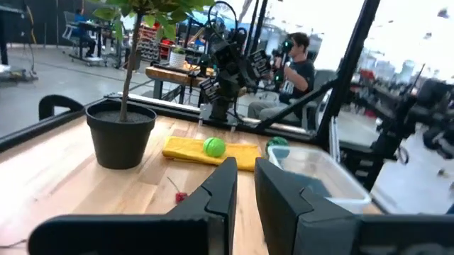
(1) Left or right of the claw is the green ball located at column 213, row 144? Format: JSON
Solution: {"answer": "left"}
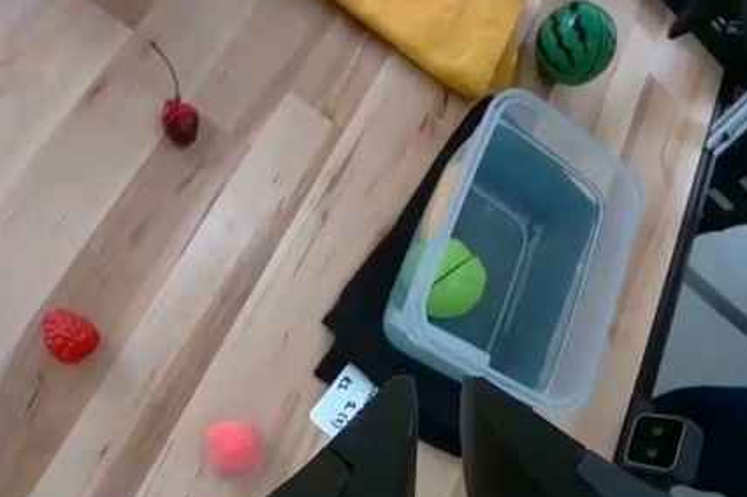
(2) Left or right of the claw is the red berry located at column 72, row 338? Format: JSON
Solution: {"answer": "left"}
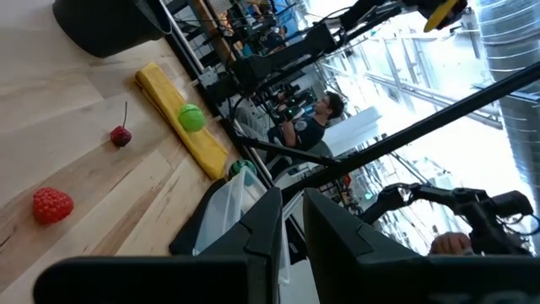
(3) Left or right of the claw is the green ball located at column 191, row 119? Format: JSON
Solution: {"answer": "left"}
